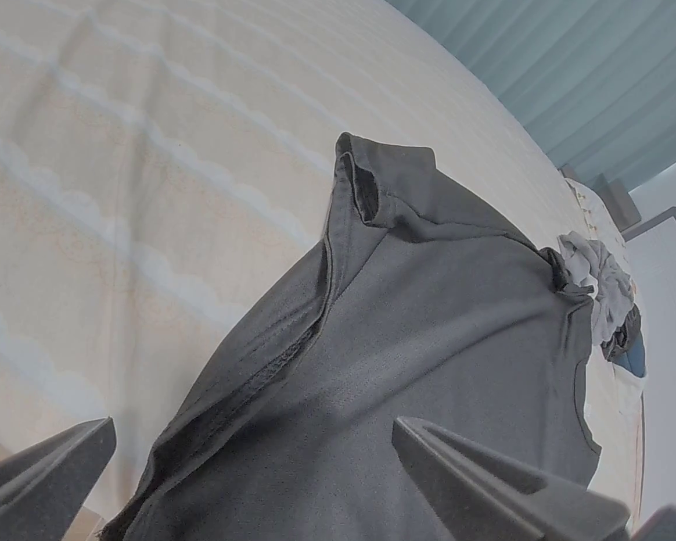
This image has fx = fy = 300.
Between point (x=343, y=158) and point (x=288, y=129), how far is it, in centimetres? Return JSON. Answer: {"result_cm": 5.1}
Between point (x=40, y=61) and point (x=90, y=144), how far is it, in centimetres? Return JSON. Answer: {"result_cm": 10.5}
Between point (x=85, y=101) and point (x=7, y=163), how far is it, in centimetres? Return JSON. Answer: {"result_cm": 7.0}
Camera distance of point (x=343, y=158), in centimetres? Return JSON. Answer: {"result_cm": 24.5}
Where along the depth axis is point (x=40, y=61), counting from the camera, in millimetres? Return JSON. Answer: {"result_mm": 122}
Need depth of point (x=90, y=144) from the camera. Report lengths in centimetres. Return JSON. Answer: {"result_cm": 13.1}
